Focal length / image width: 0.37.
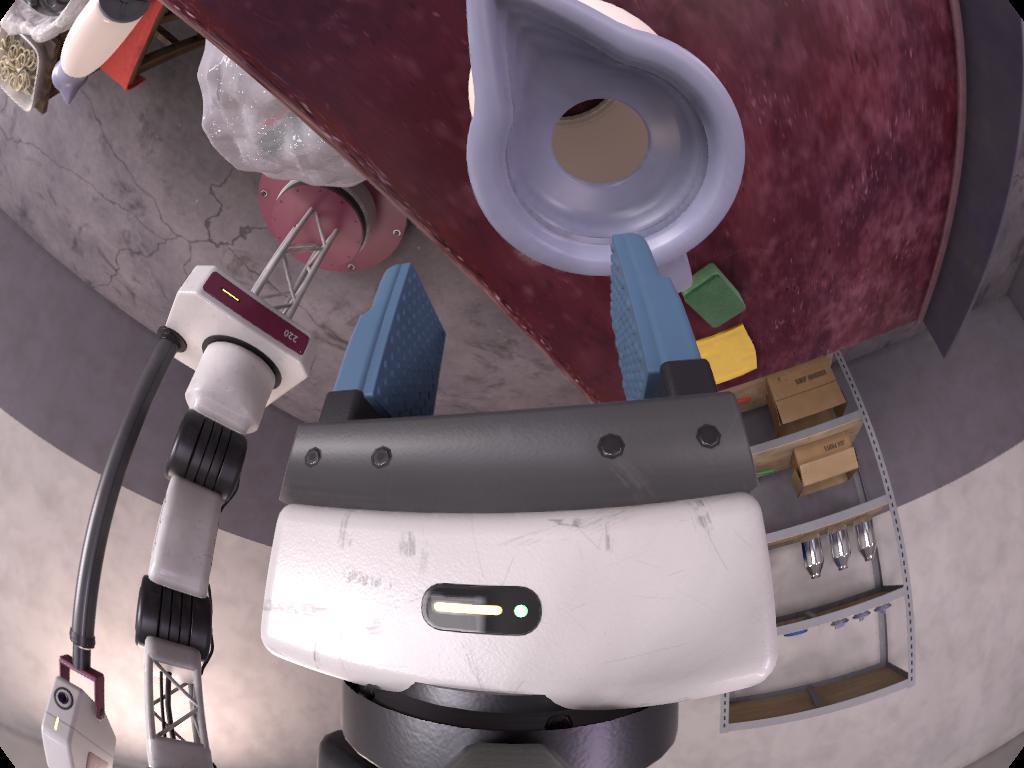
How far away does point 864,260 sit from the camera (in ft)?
1.32

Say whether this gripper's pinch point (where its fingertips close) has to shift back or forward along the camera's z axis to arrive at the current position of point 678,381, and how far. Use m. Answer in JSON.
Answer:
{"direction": "back", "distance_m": 0.054}

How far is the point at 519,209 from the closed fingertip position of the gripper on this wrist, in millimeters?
40

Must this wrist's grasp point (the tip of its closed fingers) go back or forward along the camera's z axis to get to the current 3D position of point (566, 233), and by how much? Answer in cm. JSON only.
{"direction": "forward", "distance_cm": 2.8}

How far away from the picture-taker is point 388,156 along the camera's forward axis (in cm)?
35.5

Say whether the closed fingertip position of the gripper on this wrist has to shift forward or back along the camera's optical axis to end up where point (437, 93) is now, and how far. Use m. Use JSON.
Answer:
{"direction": "forward", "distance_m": 0.169}

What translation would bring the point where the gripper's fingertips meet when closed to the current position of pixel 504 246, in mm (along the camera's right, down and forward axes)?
(-12, -144, 338)

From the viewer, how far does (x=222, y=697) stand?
1207 millimetres

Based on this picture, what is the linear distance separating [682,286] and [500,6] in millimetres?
162

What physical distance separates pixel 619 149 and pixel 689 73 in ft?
0.63

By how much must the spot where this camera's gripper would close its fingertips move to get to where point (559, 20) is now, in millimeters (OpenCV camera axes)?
(12, -77, -51)

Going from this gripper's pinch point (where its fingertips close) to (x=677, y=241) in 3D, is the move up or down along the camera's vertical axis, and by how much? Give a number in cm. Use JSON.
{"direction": "up", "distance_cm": 2.8}

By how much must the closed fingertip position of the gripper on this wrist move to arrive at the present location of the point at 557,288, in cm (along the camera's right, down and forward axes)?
(6.3, -10.3, 39.7)

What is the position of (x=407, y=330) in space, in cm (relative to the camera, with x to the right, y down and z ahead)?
(-3.1, -1.6, 11.0)

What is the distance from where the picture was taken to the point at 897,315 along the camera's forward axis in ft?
1.58

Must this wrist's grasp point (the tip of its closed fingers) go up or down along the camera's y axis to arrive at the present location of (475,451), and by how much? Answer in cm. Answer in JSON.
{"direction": "down", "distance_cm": 4.5}

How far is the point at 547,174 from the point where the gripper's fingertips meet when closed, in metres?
0.06

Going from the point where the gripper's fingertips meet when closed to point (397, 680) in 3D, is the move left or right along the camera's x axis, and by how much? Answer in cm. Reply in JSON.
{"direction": "left", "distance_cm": 2.0}

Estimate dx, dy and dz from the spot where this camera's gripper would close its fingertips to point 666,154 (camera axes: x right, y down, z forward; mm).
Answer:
(64, -66, 5)

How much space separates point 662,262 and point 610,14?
12.9cm
